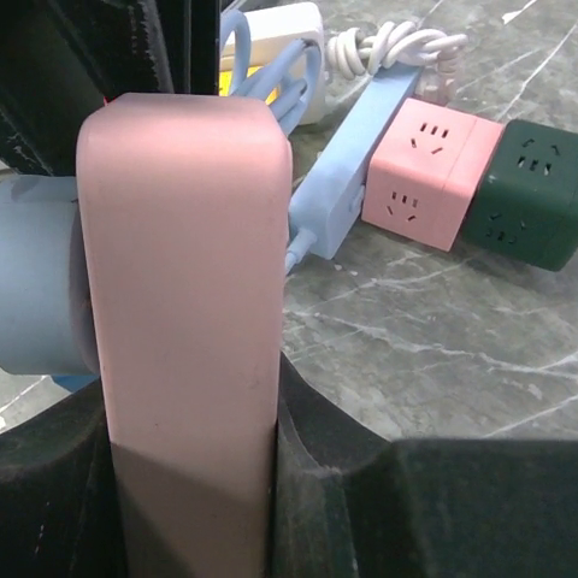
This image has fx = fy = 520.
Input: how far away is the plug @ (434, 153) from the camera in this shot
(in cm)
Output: 29.5 cm
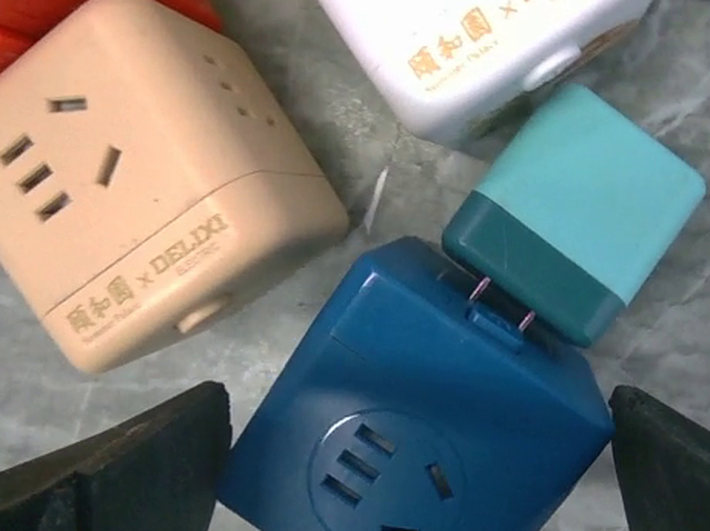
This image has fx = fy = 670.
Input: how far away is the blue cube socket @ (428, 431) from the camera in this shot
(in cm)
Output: 12.5 cm
